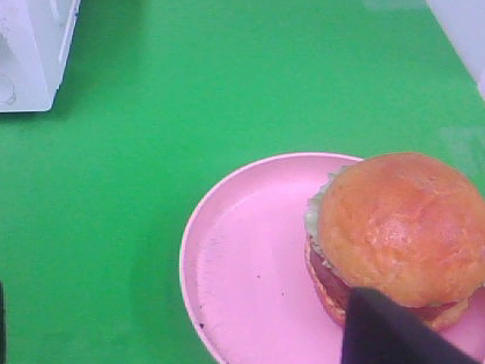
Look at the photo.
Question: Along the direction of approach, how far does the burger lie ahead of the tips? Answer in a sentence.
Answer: The approach depth from the fingertips to the burger is about 17.3 cm.

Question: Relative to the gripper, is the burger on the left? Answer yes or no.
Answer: no

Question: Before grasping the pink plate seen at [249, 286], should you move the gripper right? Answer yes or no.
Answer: yes

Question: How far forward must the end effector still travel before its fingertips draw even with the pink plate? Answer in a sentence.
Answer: Measured along the approach axis, the fingertips are short of the pink plate by 23.9 cm.

